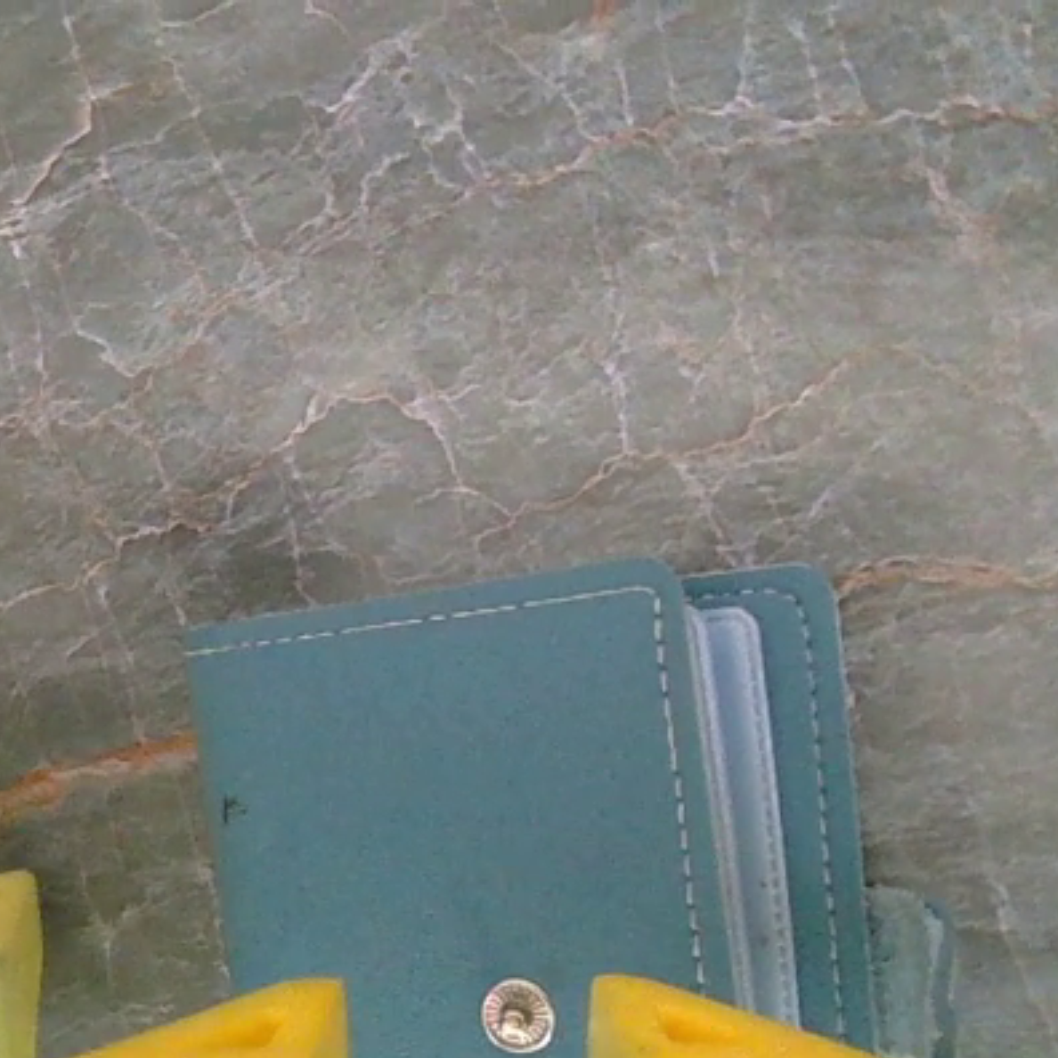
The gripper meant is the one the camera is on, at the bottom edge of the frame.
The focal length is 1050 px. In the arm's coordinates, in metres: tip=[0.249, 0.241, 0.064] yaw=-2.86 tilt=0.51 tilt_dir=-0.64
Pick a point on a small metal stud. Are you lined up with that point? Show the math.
Small metal stud: pixel (516, 1016)
Where the gripper would land: (554, 917)
Offset right in the picture ≈ -0.005 m
Offset up in the picture ≈ -0.012 m
Picture right, in the arm's axes = (cos(yaw), sin(yaw)) = (cos(-2.86), sin(-2.86)) = (-0.961, -0.278)
Picture up, in the arm's axes = (-sin(yaw), cos(yaw)) = (0.278, -0.961)
Move = offset right × picture right + offset up × picture up = -0.005 × (-0.961, -0.278) + (-0.012) × (0.278, -0.961) = (0.001, 0.013) m
Goal = tip + move = (0.249, 0.241) + (0.001, 0.013) = (0.250, 0.254) m
Length of the move = √(0.001² + 0.013²) = 0.013 m
Lined up (within 0.02 m)? 0.013 < 0.02, so yes
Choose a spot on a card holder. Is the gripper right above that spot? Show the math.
Card holder: pixel (455, 776)
Where the gripper would land: (554, 917)
Offset right in the picture ≈ -0.012 m
Offset up in the picture ≈ 0.016 m
Picture right, in the arm's axes = (cos(yaw), sin(yaw)) = (cos(-2.86), sin(-2.86)) = (-0.961, -0.278)
Picture up, in the arm's axes = (-sin(yaw), cos(yaw)) = (0.278, -0.961)
Move = offset right × picture right + offset up × picture up = -0.012 × (-0.961, -0.278) + 0.016 × (0.278, -0.961) = (0.016, -0.012) m
Goal = tip + move = (0.249, 0.241) + (0.016, -0.012) = (0.265, 0.229) m
Length of the move = √(0.016² + (-0.012)²) = 0.02000 m
Lined up (within 0.02 m)? 0.02000 ≥ 0.02, so no
